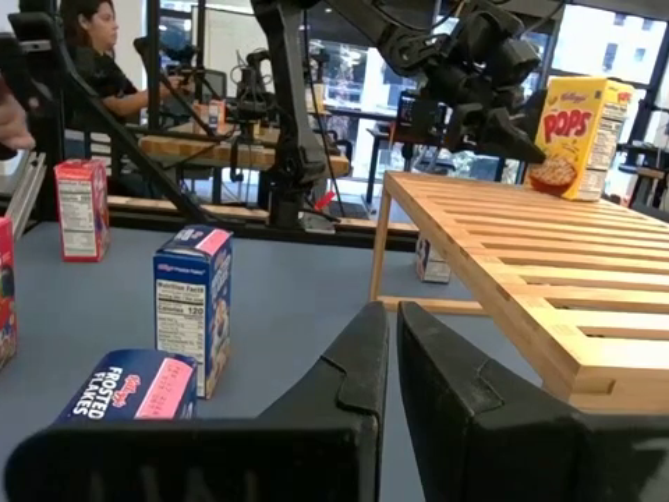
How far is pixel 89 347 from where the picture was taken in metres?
0.415

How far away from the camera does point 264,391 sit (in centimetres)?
38.3

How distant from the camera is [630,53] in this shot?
3764 millimetres

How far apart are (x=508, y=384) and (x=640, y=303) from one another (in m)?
0.187

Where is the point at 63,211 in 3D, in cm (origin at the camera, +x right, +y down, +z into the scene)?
(-32.9, -4.8, 56.3)

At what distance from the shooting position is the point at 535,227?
0.325 metres

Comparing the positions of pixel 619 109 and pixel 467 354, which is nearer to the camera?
pixel 467 354

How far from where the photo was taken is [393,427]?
355 millimetres

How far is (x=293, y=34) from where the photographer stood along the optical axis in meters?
0.685

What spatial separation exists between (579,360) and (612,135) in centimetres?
36.6

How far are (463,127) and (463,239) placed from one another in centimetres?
26.4

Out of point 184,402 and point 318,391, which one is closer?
point 318,391

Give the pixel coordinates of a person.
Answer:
(102, 63)

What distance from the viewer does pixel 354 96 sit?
11.882 ft

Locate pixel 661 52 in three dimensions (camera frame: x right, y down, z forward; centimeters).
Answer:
(280.7, -170.3, 373.4)

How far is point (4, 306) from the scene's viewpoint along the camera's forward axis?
0.369 m

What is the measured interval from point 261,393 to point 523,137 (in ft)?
1.242

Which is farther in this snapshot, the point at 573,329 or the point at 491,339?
the point at 491,339
